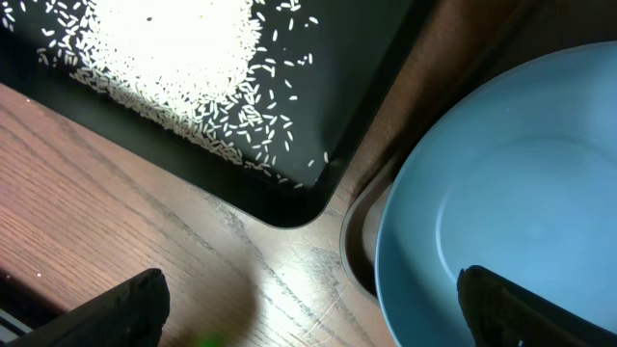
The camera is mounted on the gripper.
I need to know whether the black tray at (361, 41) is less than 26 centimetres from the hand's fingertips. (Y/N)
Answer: Y.
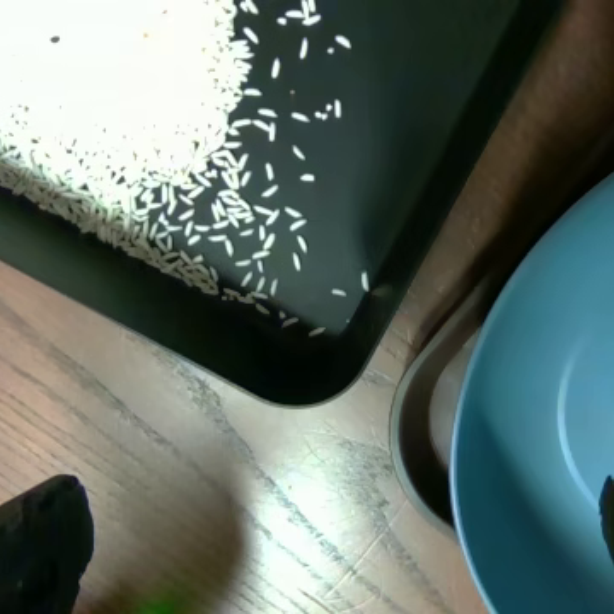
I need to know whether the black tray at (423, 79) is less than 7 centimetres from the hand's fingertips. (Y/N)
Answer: N.
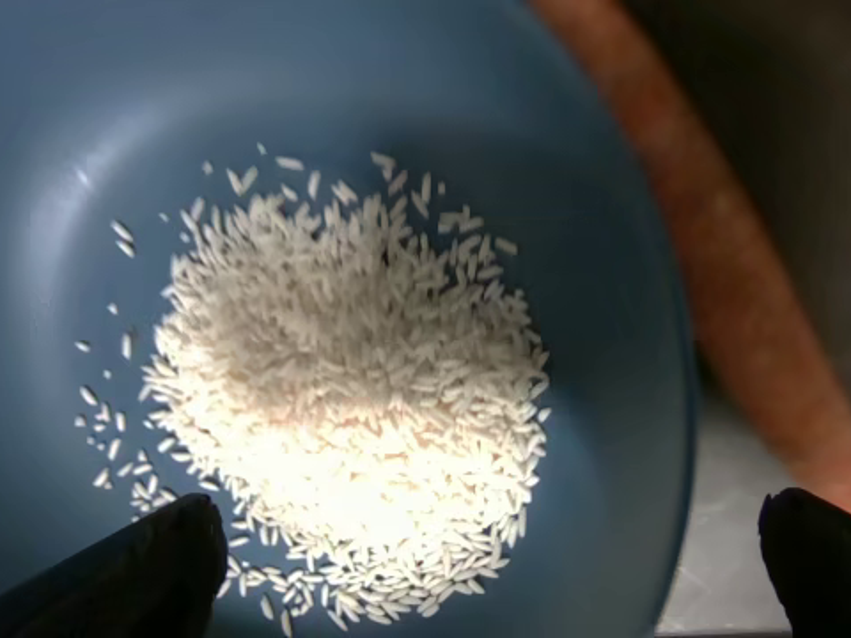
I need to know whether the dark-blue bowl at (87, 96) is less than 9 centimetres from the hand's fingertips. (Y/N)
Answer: N.
